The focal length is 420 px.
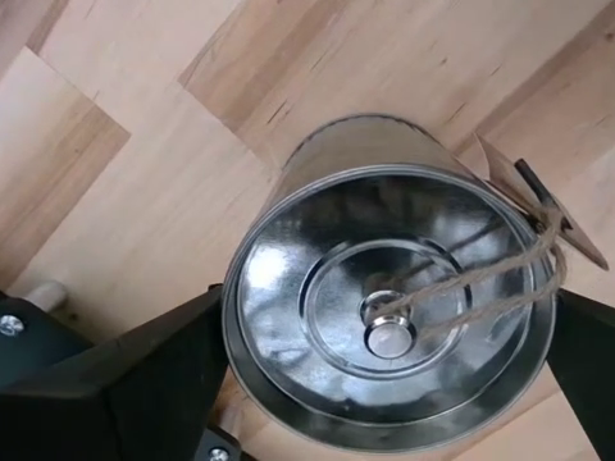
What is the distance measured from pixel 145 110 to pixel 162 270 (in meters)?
0.070

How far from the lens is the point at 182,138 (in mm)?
172

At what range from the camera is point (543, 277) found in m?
0.089

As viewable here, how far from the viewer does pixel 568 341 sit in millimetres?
86

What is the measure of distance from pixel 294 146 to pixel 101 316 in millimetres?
124

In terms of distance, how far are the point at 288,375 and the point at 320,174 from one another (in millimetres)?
53

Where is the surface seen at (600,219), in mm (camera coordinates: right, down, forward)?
(128, -5, 168)

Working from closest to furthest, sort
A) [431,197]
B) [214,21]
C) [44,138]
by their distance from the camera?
[431,197] → [214,21] → [44,138]

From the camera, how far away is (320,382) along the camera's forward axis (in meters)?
0.107

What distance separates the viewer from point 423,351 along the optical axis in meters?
0.101

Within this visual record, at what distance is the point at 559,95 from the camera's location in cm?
15.2

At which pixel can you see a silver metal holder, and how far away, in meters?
(381, 322), 0.095 meters

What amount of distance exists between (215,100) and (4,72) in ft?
0.259

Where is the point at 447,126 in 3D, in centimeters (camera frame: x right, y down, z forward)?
(5.6, -4.2, 16.0)

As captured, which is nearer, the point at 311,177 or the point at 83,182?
the point at 311,177

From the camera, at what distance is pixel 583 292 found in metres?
0.182

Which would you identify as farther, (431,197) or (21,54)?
(21,54)

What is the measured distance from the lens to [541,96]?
153mm
